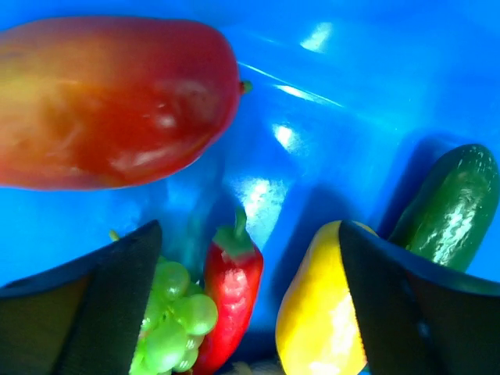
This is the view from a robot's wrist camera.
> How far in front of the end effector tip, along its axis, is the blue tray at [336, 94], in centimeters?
5.6
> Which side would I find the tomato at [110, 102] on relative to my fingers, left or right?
left
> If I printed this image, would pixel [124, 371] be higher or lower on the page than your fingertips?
lower
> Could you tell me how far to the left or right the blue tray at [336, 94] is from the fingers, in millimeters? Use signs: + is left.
-47
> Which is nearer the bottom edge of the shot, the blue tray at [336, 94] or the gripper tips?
the gripper tips
